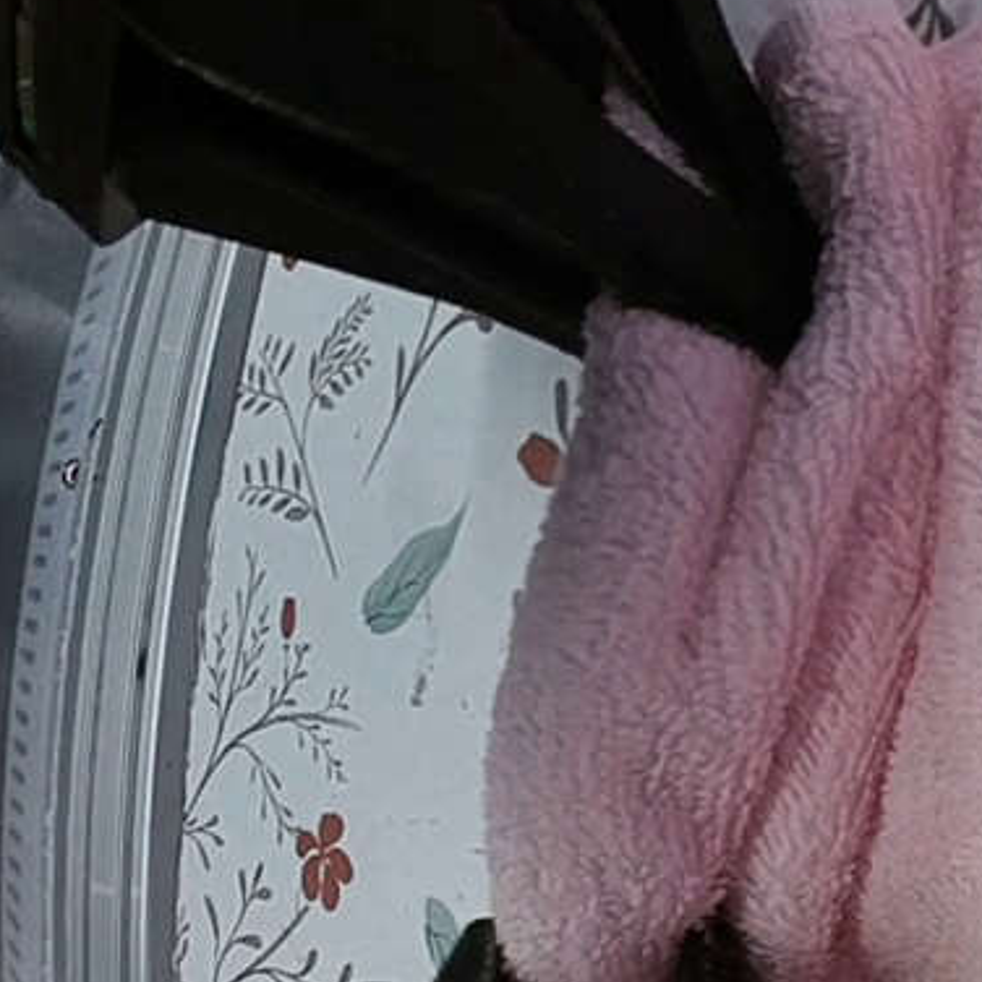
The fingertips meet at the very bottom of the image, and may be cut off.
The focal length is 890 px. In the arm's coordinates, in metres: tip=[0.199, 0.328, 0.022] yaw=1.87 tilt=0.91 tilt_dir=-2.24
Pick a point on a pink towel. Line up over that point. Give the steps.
Pink towel: at (972, 646)
Going straight down, the gripper lands at: (639, 937)
Offset right in the picture ≈ 0.043 m
Offset up in the picture ≈ 0.033 m
Picture right, in the arm's axes = (cos(yaw), sin(yaw)) = (cos(1.87), sin(1.87)) = (-0.295, 0.956)
Picture up, in the arm's axes = (-sin(yaw), cos(yaw)) = (-0.956, -0.295)
Move = offset right × picture right + offset up × picture up = 0.043 × (-0.295, 0.956) + 0.033 × (-0.956, -0.295) = (-0.044, 0.031) m
New position = tip + move = (0.199, 0.328) + (-0.044, 0.031) = (0.155, 0.359) m
Distance to move = √((-0.044)² + 0.031²) = 0.054 m
Lined up already (within 0.02 m)? 0.054 ≥ 0.02, so no
